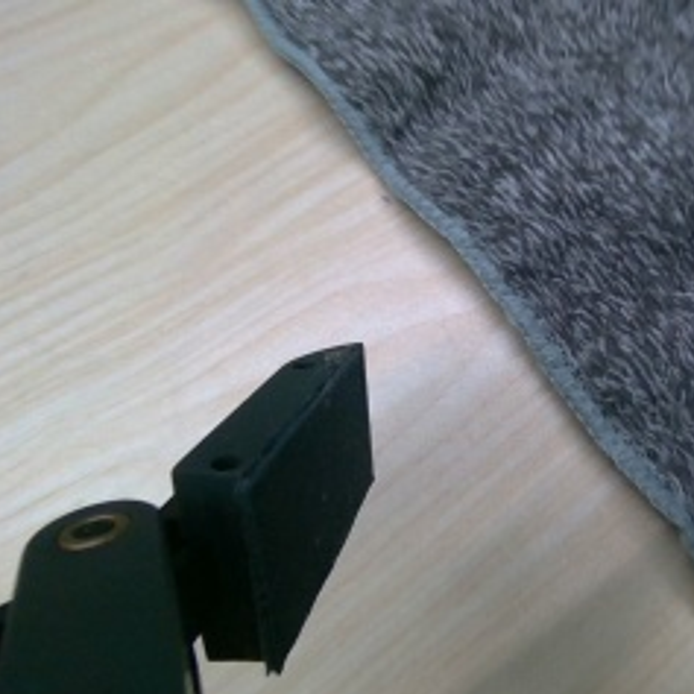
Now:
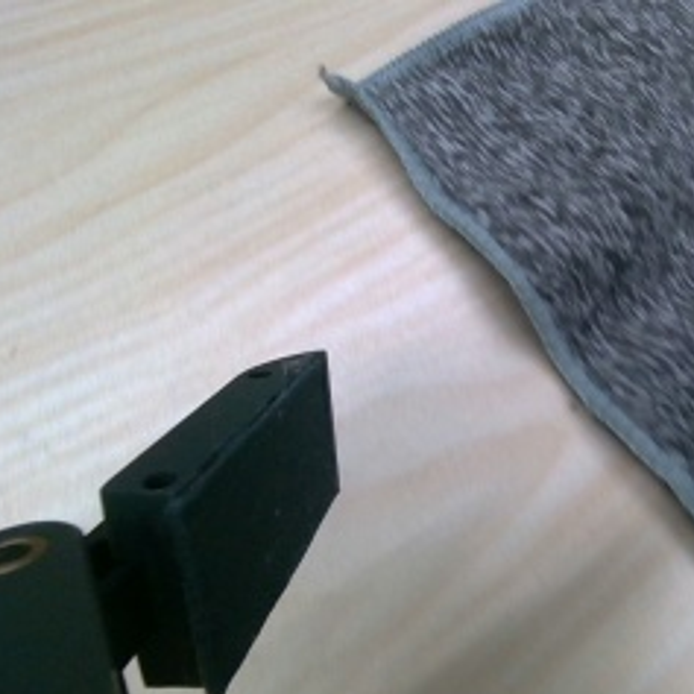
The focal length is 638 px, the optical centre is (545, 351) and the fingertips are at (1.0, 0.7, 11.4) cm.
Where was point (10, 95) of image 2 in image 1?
[14, 68]
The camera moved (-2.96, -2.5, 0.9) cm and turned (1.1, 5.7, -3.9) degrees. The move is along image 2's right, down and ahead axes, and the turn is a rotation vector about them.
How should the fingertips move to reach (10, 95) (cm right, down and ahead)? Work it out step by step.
Match in image 1: (14, 68)
Lens distortion: small
With the camera's turn undone = (14, 68) rotated by (-1.1, -5.7, 3.9) degrees = (-75, 16)
Shift in x = -75 - 10 = -85 px
Pixels from centre = -75 - 545 = -620 px
Depth = (focal length * move right - pixels from centre * move ahead) / shift = (638 * (-2.96) - (-620) * 0.9) / (-85) = (-1888.48 - (-558)) / (-85) = -1330.48 / (-85) = 15.7 cm
Right of the camera: about -13.3 cm
Down from the camera: about -6.4 cm
From the fingertips = (right, down, depth) - fingertips = (-13.3, -6.4, 15.7) - (1.0, 0.7, 11.4) = (-14.3, -7.1, 4.3) cm
If I closed now, would that point be between the fingertips? no
